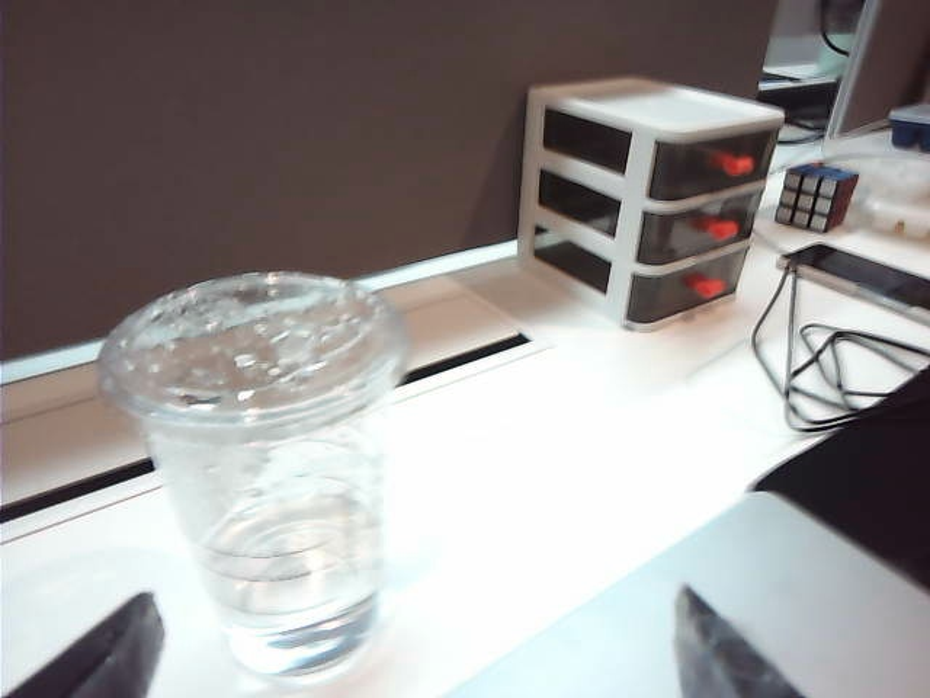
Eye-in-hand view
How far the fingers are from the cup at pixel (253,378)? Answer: 12.1 cm, roughly.
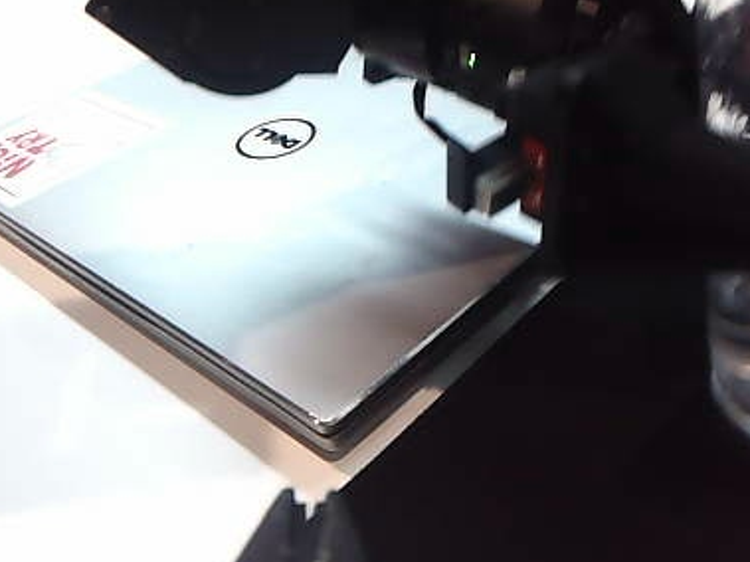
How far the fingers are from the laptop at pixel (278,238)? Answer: 27.5 cm, roughly.
